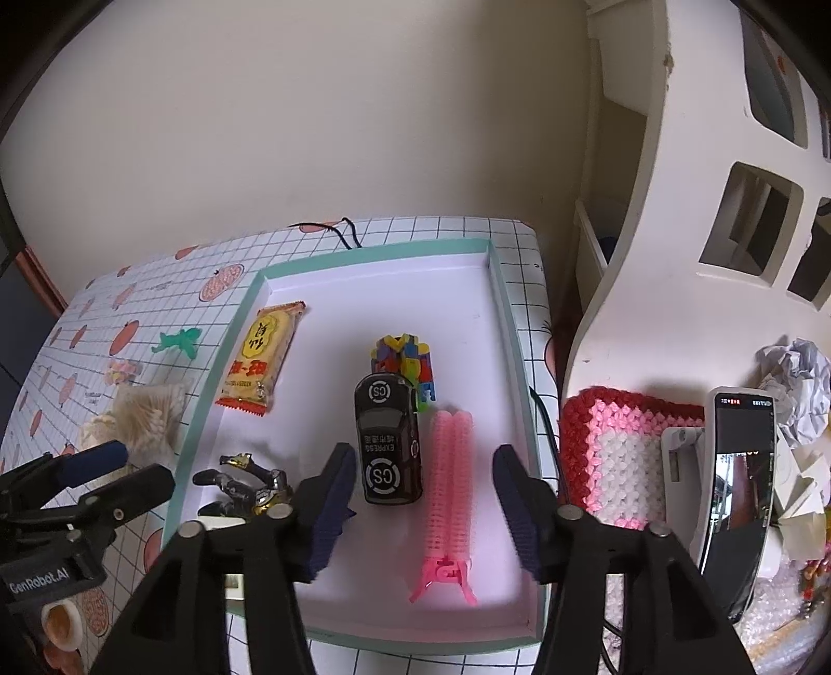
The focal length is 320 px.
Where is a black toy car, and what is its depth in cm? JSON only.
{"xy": [385, 397], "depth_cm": 16.3}
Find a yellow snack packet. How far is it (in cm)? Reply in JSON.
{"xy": [255, 368], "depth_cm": 21.4}
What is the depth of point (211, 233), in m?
0.494
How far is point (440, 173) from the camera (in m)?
0.378
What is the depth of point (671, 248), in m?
0.109
